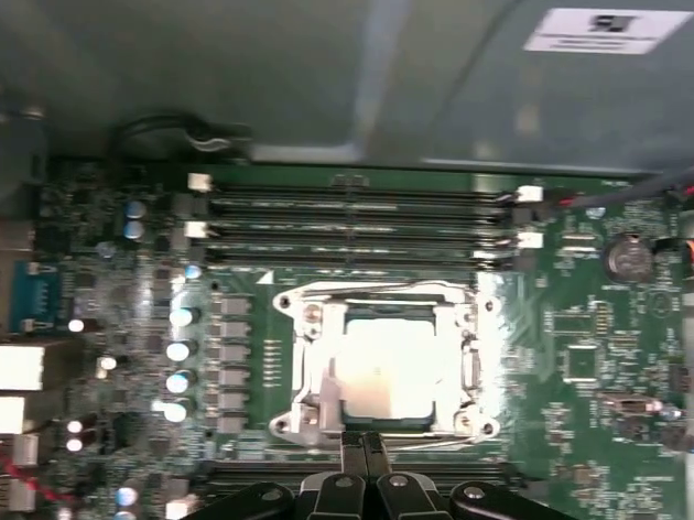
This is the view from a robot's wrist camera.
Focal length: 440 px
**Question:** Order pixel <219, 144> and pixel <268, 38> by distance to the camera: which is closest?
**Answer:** pixel <268, 38>

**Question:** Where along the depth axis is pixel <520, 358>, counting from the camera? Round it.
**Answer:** 20 cm

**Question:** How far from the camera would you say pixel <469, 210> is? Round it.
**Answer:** 20 cm

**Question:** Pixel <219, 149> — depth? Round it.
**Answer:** 19 cm

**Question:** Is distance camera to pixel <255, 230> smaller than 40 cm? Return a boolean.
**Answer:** true

